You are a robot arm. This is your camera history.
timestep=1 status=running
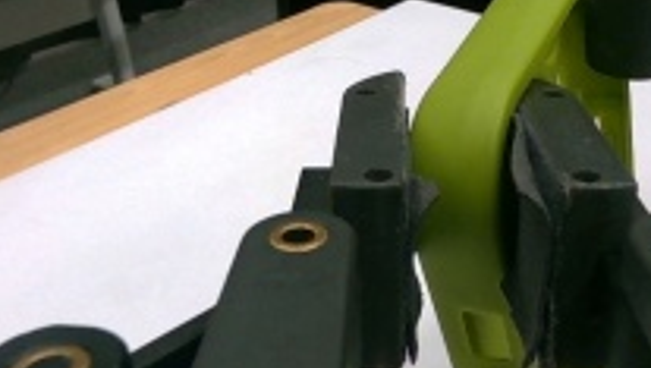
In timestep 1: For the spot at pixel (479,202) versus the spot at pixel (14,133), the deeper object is the spot at pixel (14,133).
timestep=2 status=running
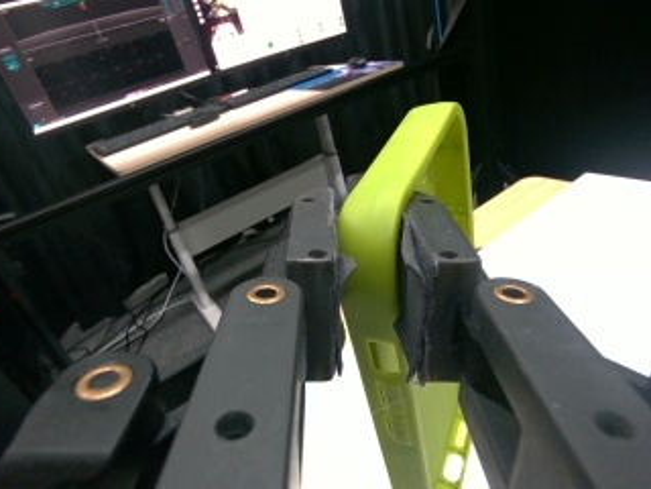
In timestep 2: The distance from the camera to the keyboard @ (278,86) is one hundred fifty-eight centimetres.
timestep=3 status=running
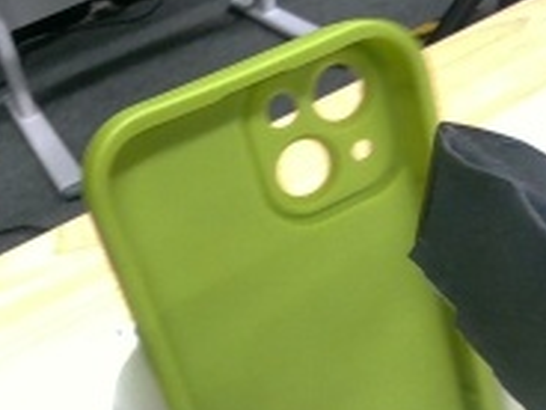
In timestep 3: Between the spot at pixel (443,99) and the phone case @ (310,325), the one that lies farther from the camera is the spot at pixel (443,99).
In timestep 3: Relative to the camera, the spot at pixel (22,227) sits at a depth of one hundred thirty-four centimetres.
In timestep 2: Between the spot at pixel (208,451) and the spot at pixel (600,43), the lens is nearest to the spot at pixel (208,451).
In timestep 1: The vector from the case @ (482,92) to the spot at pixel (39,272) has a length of thirty centimetres.
